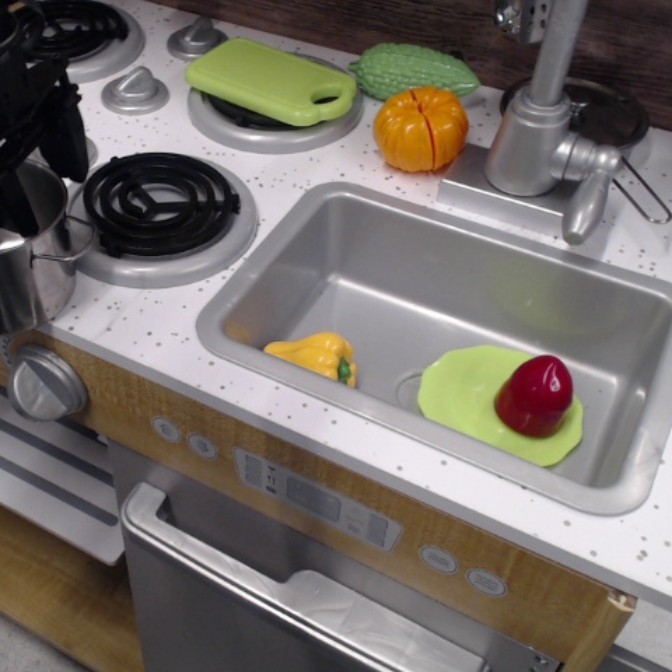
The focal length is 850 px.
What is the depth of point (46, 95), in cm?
47.7
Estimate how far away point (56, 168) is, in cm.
51.6
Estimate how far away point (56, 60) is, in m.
0.478
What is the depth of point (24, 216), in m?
0.468
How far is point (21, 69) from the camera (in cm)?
43.9
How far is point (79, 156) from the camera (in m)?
0.498
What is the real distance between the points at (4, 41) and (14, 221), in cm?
9.8
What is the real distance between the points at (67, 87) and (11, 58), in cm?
6.2
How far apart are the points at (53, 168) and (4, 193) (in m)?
0.076
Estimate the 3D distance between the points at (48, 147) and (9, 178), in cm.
6.5
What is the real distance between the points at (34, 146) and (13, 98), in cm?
3.9
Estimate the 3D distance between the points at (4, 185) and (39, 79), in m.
0.068
